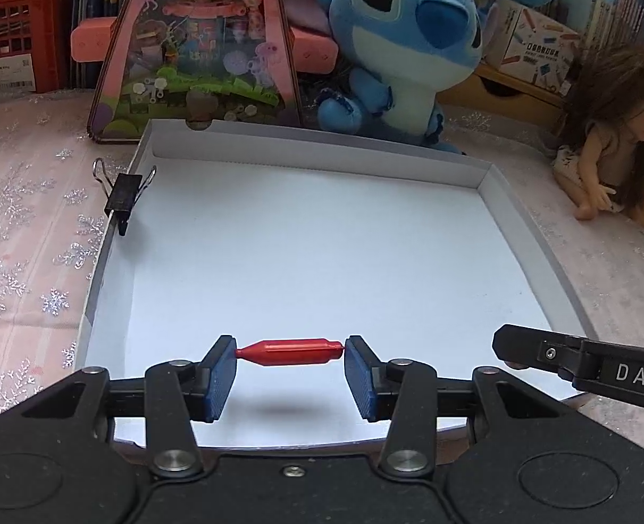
1. Which is farther from the spot the photo was taken from, the white cardboard tray at (542, 255) or the red metal cylinder at (291, 352)? Format: JSON
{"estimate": "white cardboard tray"}
2. Give me the difference in range between the pink toy house at (195, 31) and the black binder clip at (124, 196), the first being farther. In cm, please. Format: JSON
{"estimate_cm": 5.5}
3. When you look at this photo, can you tell me which of the two, the doll at (620, 127) or point (173, 92), is positioned farther away from the camera that took it? Format: JSON
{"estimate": "doll at (620, 127)"}
4. distance from camera to point (88, 82)? In cm, please. Format: JSON
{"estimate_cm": 31.8}
5. In this picture, how far from the camera is point (141, 234)? In cm, please. Format: JSON
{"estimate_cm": 22.3}
6. Which is the closer of the two, point (552, 256) or point (213, 269)? Format: JSON
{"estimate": "point (213, 269)"}
